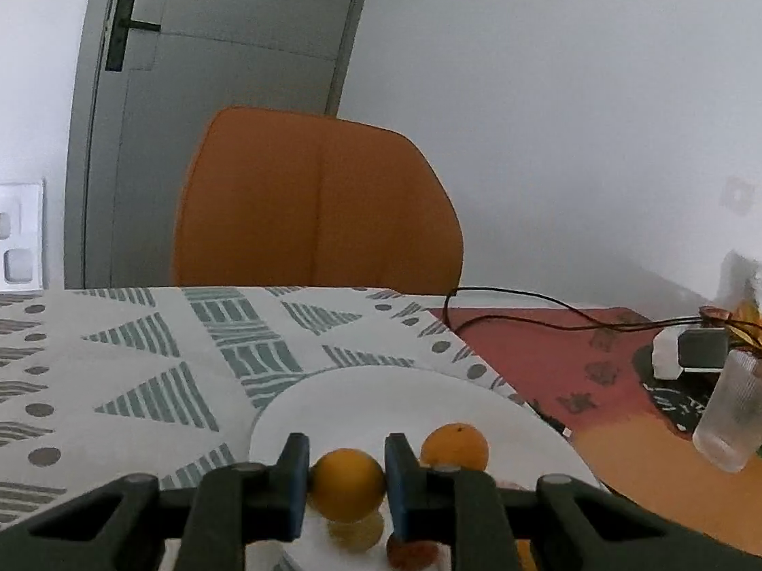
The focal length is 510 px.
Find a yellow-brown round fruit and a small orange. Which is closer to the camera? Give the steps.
Yellow-brown round fruit: pixel (345, 480), depth ≈ 12.7 cm
Small orange: pixel (455, 443), depth ≈ 28.9 cm
Comparison: 12.7 < 28.9
Closer: yellow-brown round fruit
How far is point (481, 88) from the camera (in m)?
1.09
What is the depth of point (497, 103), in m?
1.05
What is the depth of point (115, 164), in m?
1.41
